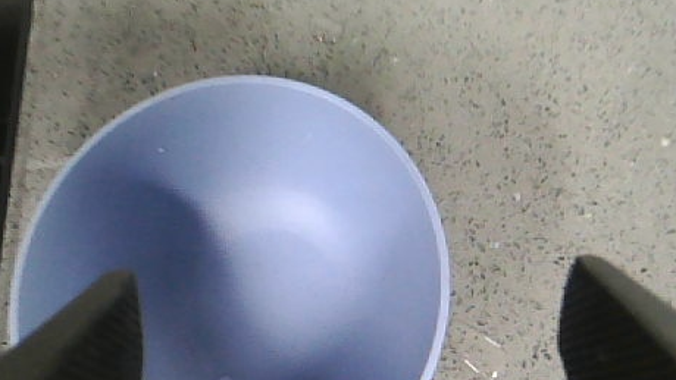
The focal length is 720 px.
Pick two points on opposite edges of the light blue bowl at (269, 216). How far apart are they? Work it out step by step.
True size ≈ 14.8 cm
Edge pixels: (13, 282), (448, 282)
Apparent size = 448 − 13 = 435 px
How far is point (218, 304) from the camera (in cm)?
30.1
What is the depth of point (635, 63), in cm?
34.2
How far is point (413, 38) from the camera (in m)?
0.356
